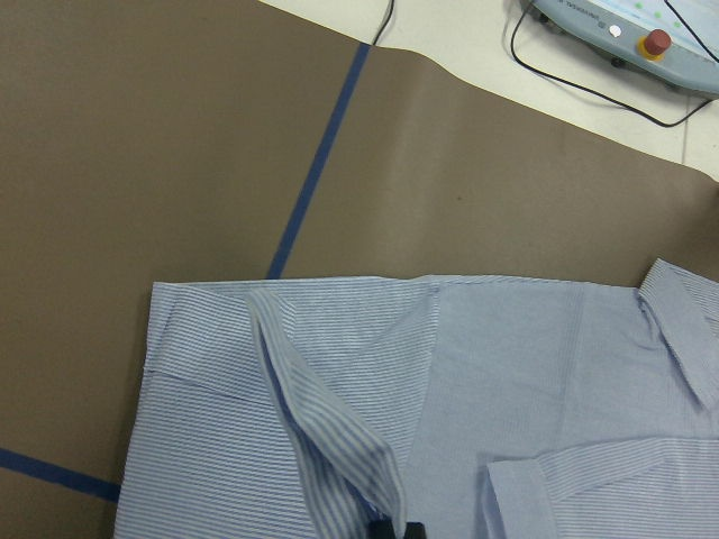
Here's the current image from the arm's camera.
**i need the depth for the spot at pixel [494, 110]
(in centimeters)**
Roughly 47.0 cm

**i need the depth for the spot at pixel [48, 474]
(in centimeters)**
Roughly 31.8 cm

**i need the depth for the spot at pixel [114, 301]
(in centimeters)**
Roughly 35.6 cm

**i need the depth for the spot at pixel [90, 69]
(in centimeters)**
Roughly 40.5 cm

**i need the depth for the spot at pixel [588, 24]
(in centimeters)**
Roughly 63.0 cm

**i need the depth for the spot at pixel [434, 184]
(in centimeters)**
Roughly 43.5 cm

